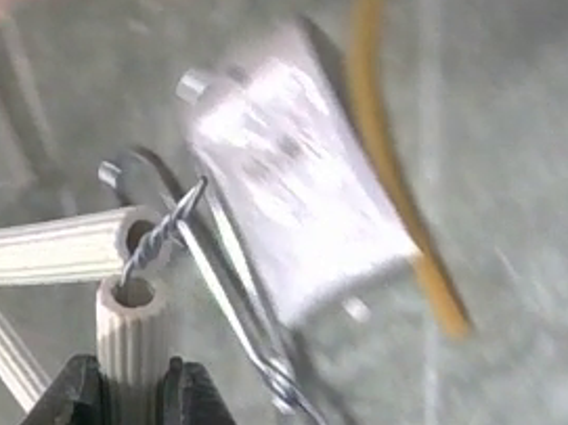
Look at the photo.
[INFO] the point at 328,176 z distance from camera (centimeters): 31
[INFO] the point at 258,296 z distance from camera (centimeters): 34
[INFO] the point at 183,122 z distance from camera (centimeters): 36
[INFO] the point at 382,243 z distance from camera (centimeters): 31
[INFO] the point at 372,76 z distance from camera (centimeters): 31
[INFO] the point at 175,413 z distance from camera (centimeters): 12
